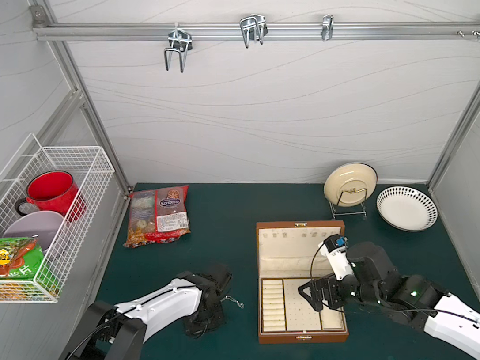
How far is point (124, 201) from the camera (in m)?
1.25
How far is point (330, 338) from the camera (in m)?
0.84
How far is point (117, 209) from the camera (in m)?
1.23
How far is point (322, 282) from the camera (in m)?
0.67
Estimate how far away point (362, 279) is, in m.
0.59
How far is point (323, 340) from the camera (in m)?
0.84
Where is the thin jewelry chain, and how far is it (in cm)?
(242, 305), 93.1 cm
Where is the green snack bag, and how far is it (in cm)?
(16, 258), 54.2 cm
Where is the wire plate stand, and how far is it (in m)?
(362, 213), 1.123 m
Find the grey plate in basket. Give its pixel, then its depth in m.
(47, 221), 0.647 m
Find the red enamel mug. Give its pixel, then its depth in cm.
(55, 190), 66.6 cm
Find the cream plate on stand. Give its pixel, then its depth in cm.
(349, 184), 103.0 cm
